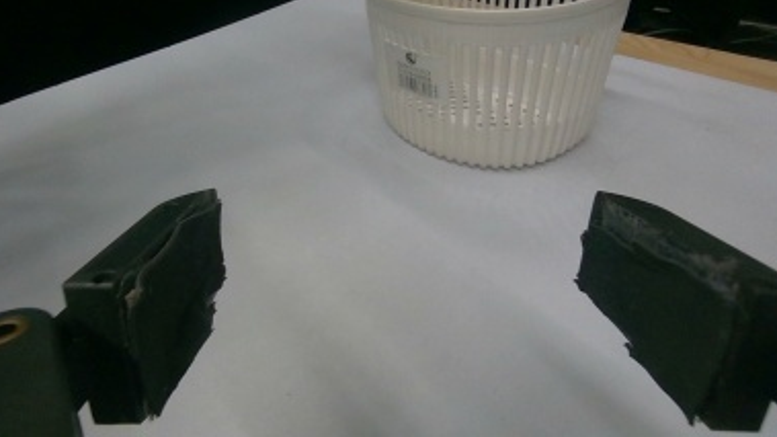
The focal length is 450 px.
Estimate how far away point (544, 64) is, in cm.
23.2
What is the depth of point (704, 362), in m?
0.066
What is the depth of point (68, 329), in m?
0.060
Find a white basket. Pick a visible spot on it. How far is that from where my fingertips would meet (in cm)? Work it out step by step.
Where the fingertips would meet: pixel (391, 216), depth ≈ 11.2 cm
White basket: pixel (497, 21), depth ≈ 21.5 cm
Forward = object depth - fingertip depth = 21.5 - 11.2 = 10.3 cm
Right of the fingertips ≈ 6.0 cm
Down from the fingertips ≈ -8.8 cm
Straight-line distance = √(forward² + right² + down²) = √(10.3² + 6.0² + (-8.8)²) = 14.8 cm
